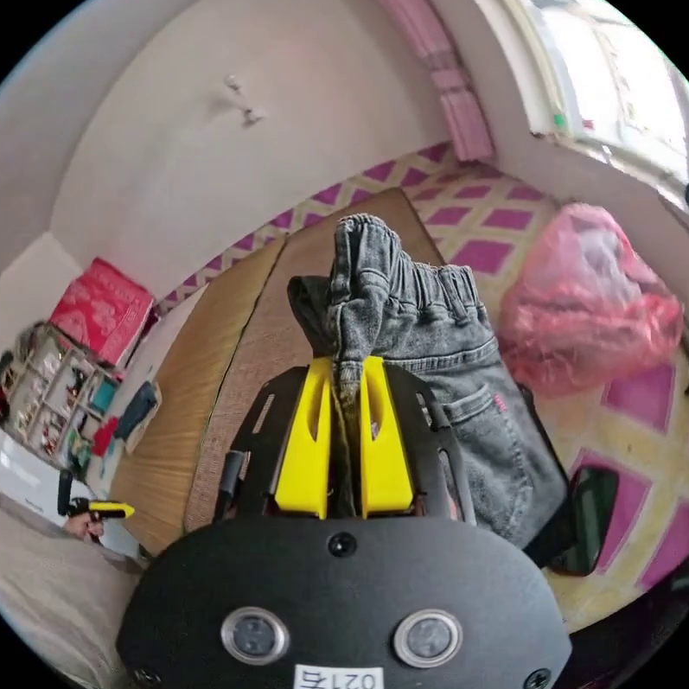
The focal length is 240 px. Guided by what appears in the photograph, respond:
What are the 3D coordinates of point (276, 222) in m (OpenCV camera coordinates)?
(-0.573, -1.023, 1.874)

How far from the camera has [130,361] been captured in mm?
2221

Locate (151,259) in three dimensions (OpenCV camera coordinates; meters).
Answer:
(-2.097, -0.944, 2.096)

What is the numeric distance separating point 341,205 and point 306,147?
0.538 meters

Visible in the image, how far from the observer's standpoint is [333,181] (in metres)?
1.648

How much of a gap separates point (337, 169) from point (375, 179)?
30.0 centimetres

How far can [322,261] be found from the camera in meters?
1.353

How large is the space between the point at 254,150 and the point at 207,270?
4.070 ft

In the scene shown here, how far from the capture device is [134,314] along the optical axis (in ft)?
7.376

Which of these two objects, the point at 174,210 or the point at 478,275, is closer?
the point at 478,275

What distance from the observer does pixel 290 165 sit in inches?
60.96

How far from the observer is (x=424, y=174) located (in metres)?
1.588

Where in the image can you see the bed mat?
(252, 341)

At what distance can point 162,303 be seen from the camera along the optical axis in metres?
2.503

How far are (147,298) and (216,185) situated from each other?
1.726m

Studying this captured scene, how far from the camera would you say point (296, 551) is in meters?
0.041

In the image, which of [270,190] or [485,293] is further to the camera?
[270,190]

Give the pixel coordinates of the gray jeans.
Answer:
(415, 341)
